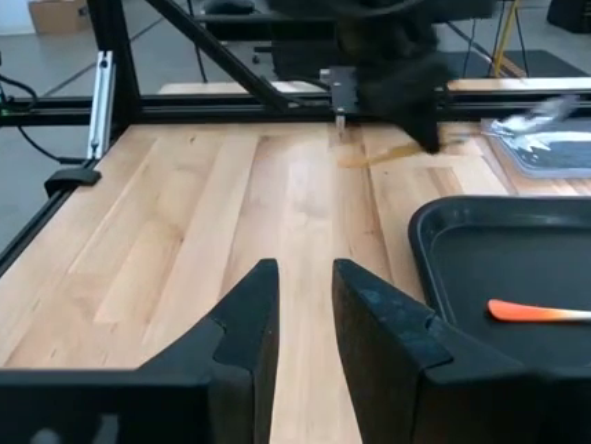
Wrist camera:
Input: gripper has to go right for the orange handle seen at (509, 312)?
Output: Yes
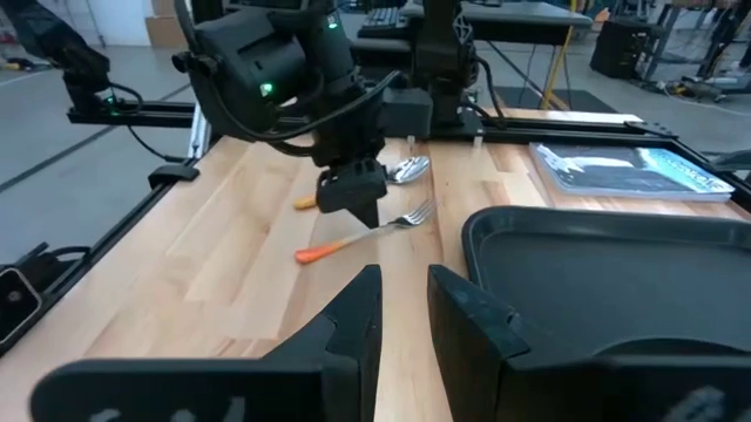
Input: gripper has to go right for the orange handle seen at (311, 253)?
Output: No
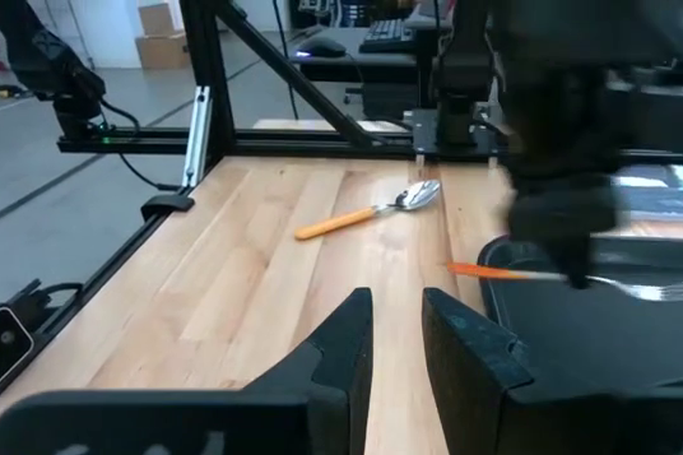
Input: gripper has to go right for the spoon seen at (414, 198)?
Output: Yes
